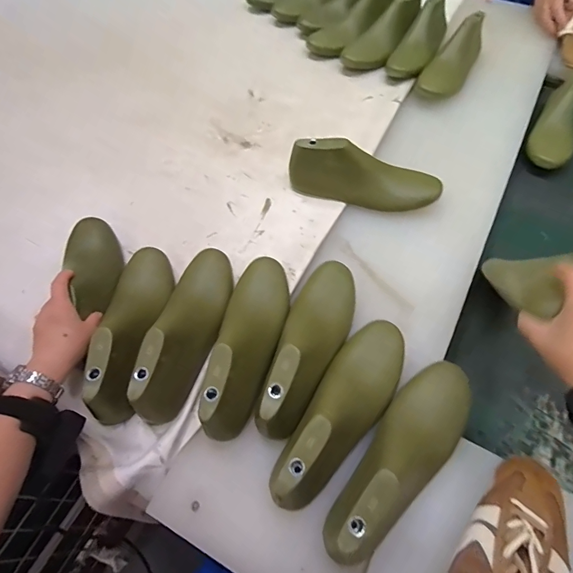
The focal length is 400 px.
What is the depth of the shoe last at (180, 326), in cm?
51.8
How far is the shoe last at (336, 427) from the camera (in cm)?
44.9
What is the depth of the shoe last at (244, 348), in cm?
50.2
